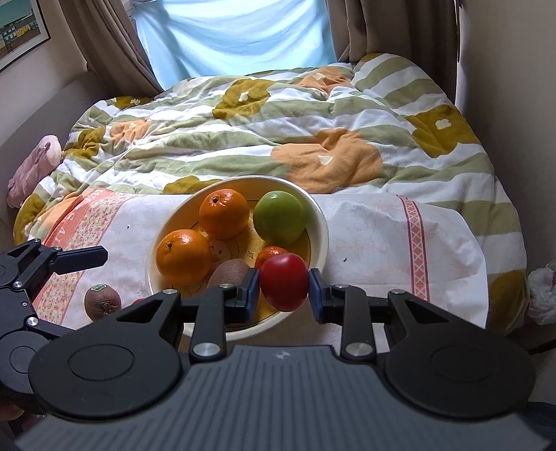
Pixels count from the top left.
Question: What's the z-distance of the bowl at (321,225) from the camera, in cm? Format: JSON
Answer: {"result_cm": 24.8}

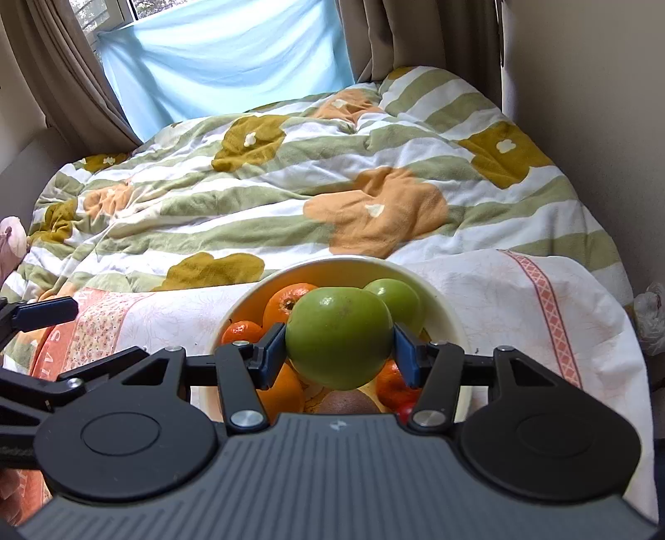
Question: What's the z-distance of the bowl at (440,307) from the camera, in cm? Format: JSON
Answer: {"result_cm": 21.7}

